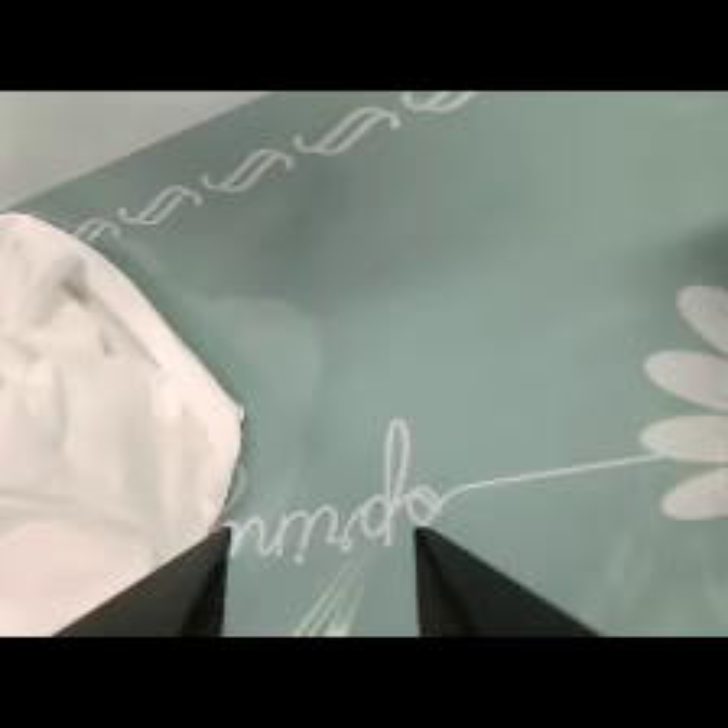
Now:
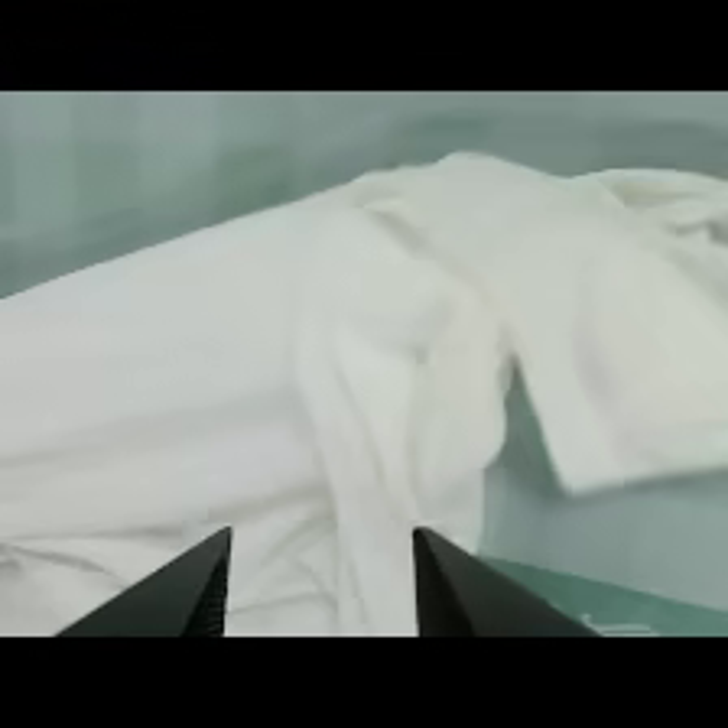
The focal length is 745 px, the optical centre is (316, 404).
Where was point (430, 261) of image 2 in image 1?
out of view
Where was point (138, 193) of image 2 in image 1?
out of view
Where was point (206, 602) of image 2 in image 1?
on the gripper
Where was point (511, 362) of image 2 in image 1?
out of view
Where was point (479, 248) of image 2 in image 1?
out of view
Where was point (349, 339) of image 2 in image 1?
out of view
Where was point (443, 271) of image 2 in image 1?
out of view
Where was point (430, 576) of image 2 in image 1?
on the gripper
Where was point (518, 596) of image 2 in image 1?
on the gripper
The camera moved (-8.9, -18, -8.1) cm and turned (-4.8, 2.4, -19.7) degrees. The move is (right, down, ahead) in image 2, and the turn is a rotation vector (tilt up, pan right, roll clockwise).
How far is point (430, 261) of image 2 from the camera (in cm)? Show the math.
In image 1: out of view, so can't triangulate
Depth ≈ 29.0 cm
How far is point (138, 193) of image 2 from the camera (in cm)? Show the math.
In image 1: out of view, so can't triangulate
Depth ≈ 34.9 cm
